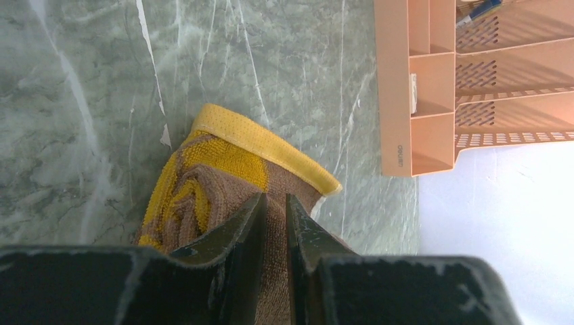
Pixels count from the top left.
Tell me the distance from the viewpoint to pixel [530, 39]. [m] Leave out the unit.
0.519
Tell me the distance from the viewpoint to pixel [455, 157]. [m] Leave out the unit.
0.455
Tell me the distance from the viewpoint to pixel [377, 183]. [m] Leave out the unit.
0.415
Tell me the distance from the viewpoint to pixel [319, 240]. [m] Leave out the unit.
0.085
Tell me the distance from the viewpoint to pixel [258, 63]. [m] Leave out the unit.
0.199
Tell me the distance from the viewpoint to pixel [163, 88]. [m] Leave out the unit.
0.142
